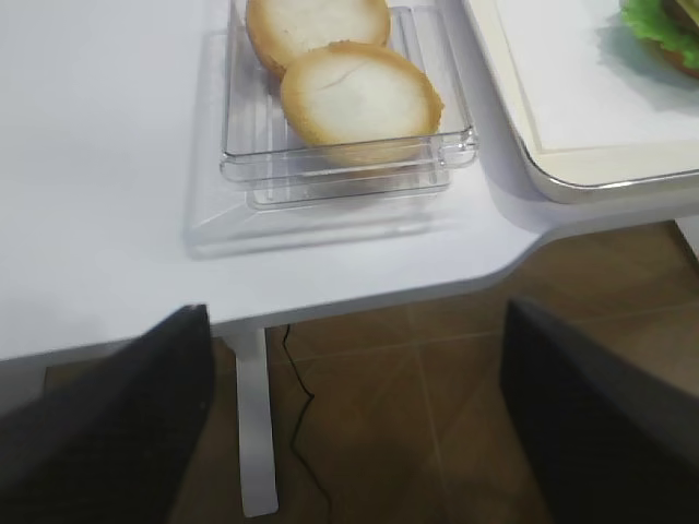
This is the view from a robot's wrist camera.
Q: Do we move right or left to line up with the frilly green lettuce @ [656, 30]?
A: Right
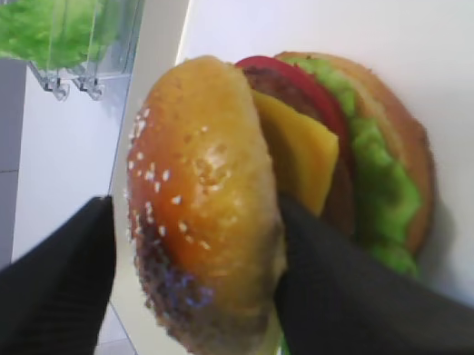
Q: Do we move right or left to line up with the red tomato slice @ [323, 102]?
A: Right
